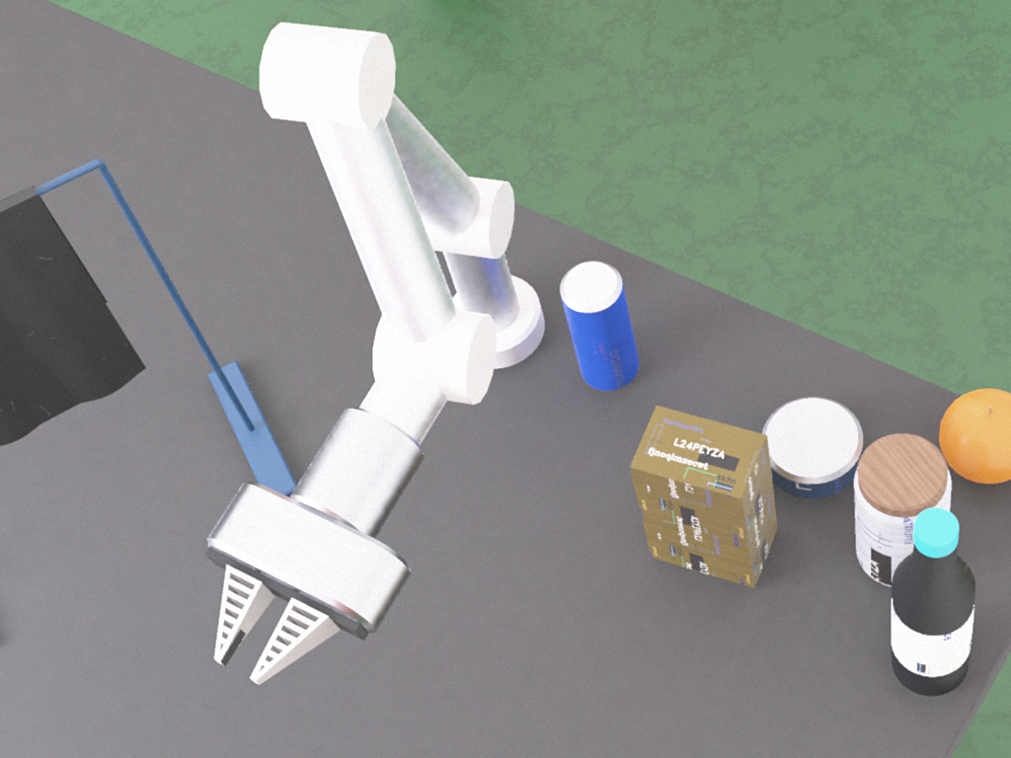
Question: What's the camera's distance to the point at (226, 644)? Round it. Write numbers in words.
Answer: One hundred twenty-six centimetres.

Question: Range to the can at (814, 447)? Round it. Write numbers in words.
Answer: One hundred fifty-four centimetres.

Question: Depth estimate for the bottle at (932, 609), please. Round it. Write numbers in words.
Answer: One hundred thirty-two centimetres.

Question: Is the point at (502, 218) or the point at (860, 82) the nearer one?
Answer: The point at (502, 218).

